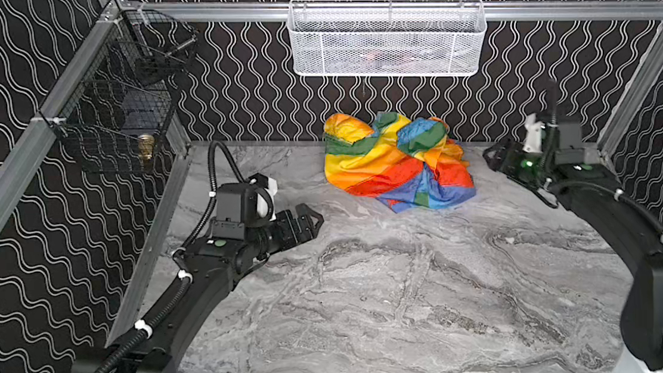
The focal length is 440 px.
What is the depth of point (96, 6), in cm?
89.8
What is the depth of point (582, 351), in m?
0.870
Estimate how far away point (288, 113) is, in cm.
119.9
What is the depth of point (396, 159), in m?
1.110
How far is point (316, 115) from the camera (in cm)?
120.0
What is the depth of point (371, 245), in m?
1.024
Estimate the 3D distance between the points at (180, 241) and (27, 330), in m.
0.357
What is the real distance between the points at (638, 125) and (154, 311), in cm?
115.7
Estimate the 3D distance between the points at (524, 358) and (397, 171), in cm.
49.8
